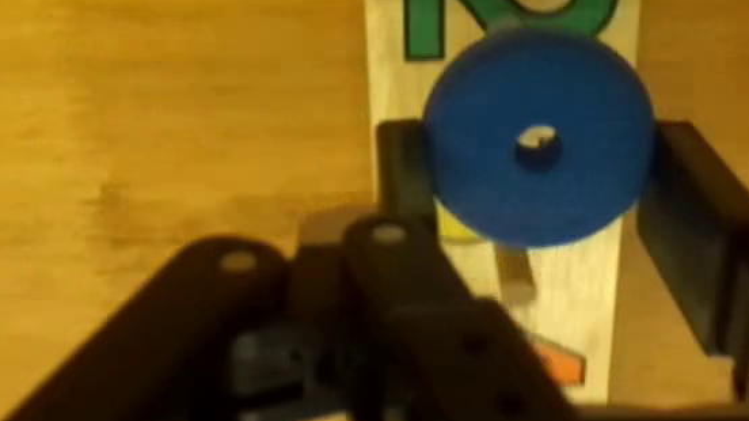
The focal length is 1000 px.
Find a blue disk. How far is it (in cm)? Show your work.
Location: (533, 83)
Edges: (525, 28), (557, 243)
Span in pixels = √((557 − 525)² + (243 − 28)²) = 217 px
True span ≈ 3.6 cm
Depth = focal length × true span / span in pixels = 1000 × 3.6 / 217 = 16.6 cm
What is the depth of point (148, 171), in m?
0.22
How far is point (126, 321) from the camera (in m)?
0.11
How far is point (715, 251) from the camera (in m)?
0.14
